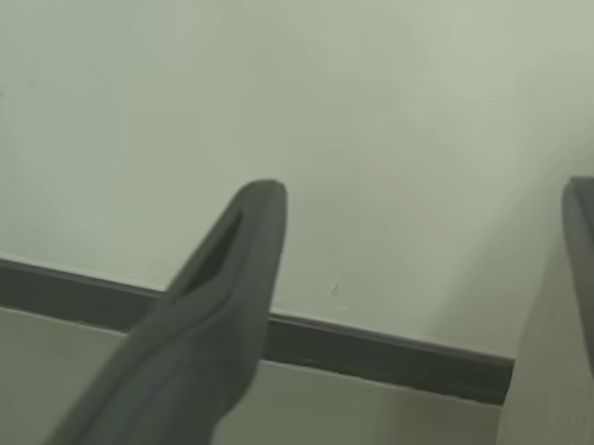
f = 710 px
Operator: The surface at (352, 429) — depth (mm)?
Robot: I'd estimate 517 mm.
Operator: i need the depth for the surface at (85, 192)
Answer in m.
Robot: It's 0.520 m away.
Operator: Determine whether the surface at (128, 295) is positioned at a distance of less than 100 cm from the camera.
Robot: Yep.
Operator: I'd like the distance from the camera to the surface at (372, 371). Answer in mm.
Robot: 537 mm.
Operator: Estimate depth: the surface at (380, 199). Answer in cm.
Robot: Depth: 44.0 cm.
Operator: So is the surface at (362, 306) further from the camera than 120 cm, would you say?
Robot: Nope.
